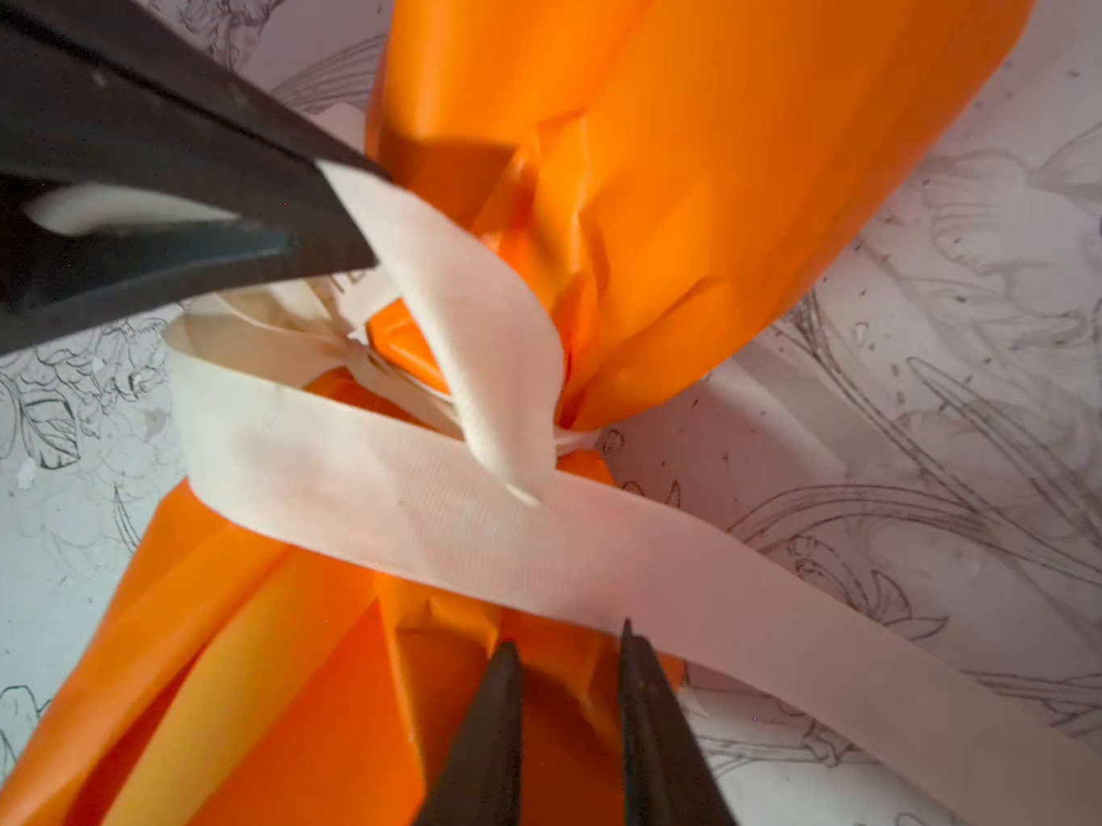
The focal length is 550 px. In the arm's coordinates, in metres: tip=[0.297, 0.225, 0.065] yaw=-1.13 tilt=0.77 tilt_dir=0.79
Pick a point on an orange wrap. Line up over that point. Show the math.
Orange wrap: pixel (677, 69)
Spot straight below the gripper: (570, 665)
Error right in the picture ≈ 0.028 m
Error up in the picture ≈ 0.084 m
Picture right, in the arm's axes = (cos(yaw), sin(yaw)) = (cos(-1.13), sin(-1.13)) = (0.427, -0.904)
Picture up, in the arm's axes = (-sin(yaw), cos(yaw)) = (0.904, 0.427)
Move = error right * picture right + error up * picture up = 0.028 * (0.427, -0.904) + 0.084 * (0.904, 0.427) = (0.088, 0.011) m
Target = tip + move = (0.297, 0.225) + (0.088, 0.011) = (0.385, 0.236) m
Length of the move = sqrt(0.088^2 + 0.011^2) = 0.089 m
Lined up already (within 0.02 m)? 0.089 >= 0.02, so no
